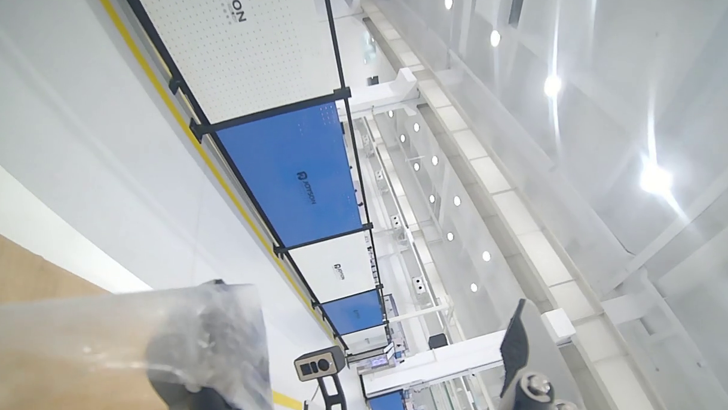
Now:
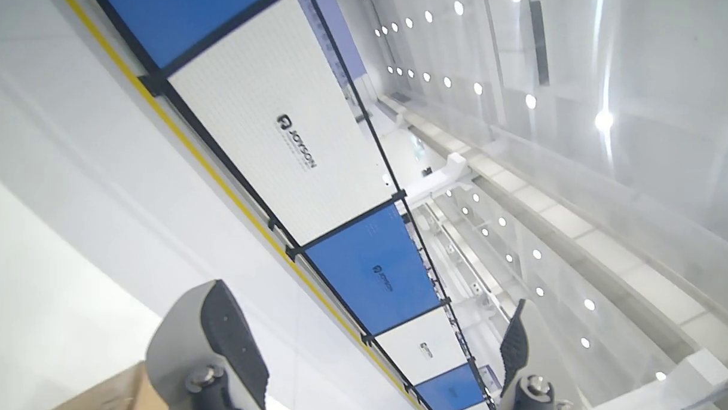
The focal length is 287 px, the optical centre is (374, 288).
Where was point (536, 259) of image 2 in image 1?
[455, 205]
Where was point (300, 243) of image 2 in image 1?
[211, 121]
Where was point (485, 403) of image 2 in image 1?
[383, 326]
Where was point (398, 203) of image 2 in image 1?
[340, 103]
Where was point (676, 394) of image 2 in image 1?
hidden
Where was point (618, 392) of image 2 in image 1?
[487, 330]
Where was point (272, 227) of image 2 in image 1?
[174, 89]
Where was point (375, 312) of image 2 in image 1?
[291, 223]
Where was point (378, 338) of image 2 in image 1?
[292, 252]
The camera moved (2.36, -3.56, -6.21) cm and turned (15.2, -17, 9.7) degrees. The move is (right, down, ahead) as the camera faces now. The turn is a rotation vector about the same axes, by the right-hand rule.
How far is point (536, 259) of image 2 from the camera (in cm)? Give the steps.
Match in image 1: (455, 205)
Lens distortion: small
Without the rotation = (455, 205) rotated by (-15.2, 17, -9.7) degrees = (541, 257)
Shift in x = 541 − 536 = 5 px, too small to triangulate
Depth ≈ 642.6 cm
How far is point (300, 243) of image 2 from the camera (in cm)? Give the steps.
Match in image 1: (211, 121)
Lens distortion: too large to triangulate
Depth ≈ 255.0 cm
